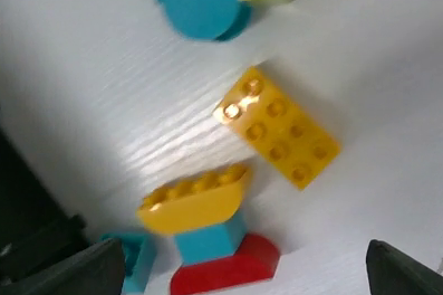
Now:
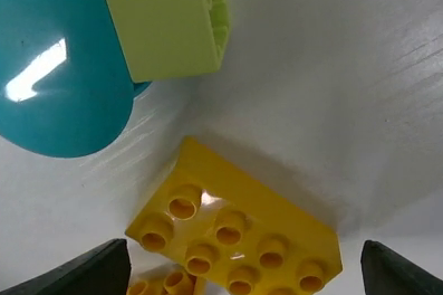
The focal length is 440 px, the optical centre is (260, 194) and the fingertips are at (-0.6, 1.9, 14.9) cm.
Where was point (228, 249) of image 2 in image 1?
[272, 124]
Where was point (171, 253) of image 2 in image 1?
[238, 125]
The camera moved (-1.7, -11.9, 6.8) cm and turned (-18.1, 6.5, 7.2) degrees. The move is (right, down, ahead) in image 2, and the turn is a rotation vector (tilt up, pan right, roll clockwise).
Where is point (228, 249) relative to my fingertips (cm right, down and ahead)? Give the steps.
In image 1: (272, 124)
Lens distortion: small
Without the rotation = (272, 124) rotated by (18.1, -6.5, -7.2) degrees = (201, -30)
Disparity in y = -30 - 249 = -279 px
Pixels from centre = -30 - 194 = -224 px
Depth = (focal length * move down - pixels from centre * move ahead) / disparity = (440 * (-11.9) - (-224) * 6.8) / (-279) = (-5236 - (-1523.2)) / (-279) = -3712.8 / (-279) = 13.3 cm
Right of the camera = (x - centre x) * depth / focal length = (228 - 260) * 13.3 / 440 = -1.0 cm
Down from the camera = (y - centre y) * depth / focal length = (249 - 194) * 13.3 / 440 = 1.7 cm
From the fingertips = (right, down, depth) - fingertips = (-1.0, 1.7, 13.3) - (-0.6, 1.9, 14.9) = (-0.4, -0.2, -1.6) cm
Would closing now pinch that exact spot? maybe
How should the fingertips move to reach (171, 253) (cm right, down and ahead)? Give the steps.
In image 1: (238, 125)
Lens distortion: small
Without the rotation = (238, 125) rotated by (18.1, -6.5, -7.2) degrees = (163, -25)
Disparity in y = -25 - 253 = -278 px
Pixels from centre = -25 - 194 = -219 px
Depth = (focal length * move down - pixels from centre * move ahead) / disparity = (440 * (-11.9) - (-219) * 6.8) / (-278) = (-5236 - (-1489.2)) / (-278) = -3746.8 / (-278) = 13.5 cm
Right of the camera = (x - centre x) * depth / focal length = (171 - 260) * 13.5 / 440 = -2.7 cm
Down from the camera = (y - centre y) * depth / focal length = (253 - 194) * 13.5 / 440 = 1.8 cm
From the fingertips = (right, down, depth) - fingertips = (-2.7, 1.8, 13.5) - (-0.6, 1.9, 14.9) = (-2.1, -0.1, -1.4) cm
Would closing now pinch that exact spot? maybe
